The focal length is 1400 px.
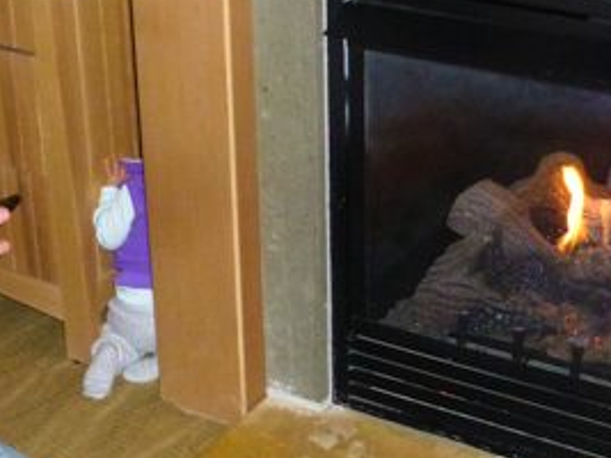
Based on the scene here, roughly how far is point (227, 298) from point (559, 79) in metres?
0.71

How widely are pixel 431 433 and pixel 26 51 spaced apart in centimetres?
96

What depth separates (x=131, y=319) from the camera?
8.51 feet

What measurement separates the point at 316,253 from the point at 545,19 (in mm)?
590

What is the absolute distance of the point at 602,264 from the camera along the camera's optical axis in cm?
217

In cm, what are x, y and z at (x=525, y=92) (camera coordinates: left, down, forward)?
(-32, -20, 206)

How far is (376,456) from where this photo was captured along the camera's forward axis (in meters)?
2.30

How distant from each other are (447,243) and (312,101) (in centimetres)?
35

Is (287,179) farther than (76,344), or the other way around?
(76,344)

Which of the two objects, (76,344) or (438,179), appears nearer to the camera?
(438,179)

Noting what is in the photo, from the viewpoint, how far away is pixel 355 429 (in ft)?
7.78

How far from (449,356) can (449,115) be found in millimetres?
404

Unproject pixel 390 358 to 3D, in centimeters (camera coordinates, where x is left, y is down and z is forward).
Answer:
(-14, 22, 234)

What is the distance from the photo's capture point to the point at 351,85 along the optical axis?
2.15m

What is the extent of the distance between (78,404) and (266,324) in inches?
16.3

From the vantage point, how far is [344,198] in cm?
225

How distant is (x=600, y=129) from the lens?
2.02 metres

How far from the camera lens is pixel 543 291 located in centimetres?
226

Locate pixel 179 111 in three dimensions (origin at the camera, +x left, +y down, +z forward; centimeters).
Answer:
(20, -19, 225)

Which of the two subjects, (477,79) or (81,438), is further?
(81,438)

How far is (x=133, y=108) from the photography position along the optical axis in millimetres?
2656
